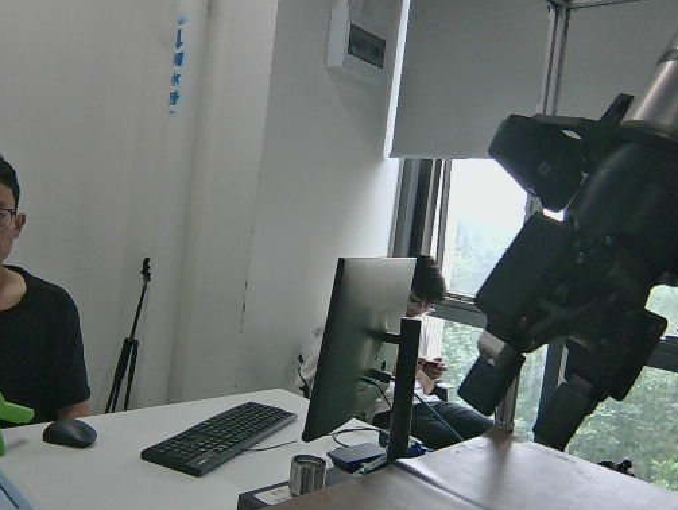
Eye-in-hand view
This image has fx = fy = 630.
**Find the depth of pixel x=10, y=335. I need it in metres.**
~1.38 m

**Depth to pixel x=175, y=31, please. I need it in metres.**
~2.92 m

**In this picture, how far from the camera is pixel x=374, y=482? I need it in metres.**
~1.01 m

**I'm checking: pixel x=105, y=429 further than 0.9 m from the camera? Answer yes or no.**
yes

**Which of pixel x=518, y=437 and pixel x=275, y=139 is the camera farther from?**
pixel x=275, y=139

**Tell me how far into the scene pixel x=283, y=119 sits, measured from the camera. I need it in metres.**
~2.53 m

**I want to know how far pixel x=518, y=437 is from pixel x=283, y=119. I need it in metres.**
~1.62 m

